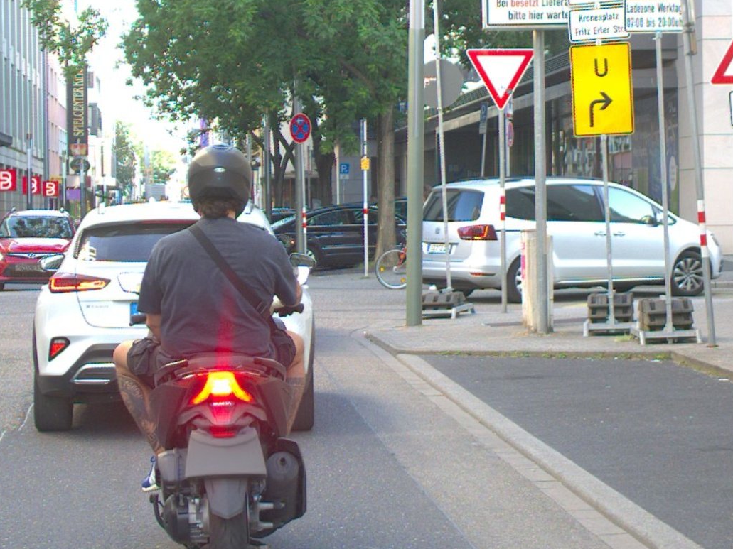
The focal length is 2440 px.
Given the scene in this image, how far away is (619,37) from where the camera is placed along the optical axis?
23.7 m

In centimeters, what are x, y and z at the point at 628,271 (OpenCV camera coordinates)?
(363, -4, 3389)

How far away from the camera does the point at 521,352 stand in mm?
22738

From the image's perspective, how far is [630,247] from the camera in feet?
111

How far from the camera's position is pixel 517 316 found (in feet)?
94.9

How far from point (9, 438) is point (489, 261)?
697 inches

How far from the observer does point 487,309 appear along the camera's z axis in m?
29.2

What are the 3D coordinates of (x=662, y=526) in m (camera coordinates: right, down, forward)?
(1.38, 1.17, 11.39)

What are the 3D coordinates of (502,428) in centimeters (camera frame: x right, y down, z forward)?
(92, 104, 1661)

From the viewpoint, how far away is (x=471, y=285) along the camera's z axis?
29562 mm

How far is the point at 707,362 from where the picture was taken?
20320 millimetres

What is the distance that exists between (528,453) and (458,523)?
3.35 m

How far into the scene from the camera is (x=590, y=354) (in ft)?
72.0

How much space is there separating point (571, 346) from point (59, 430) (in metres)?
8.45

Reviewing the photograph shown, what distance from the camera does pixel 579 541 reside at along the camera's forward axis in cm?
1117

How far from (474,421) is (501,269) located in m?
15.8
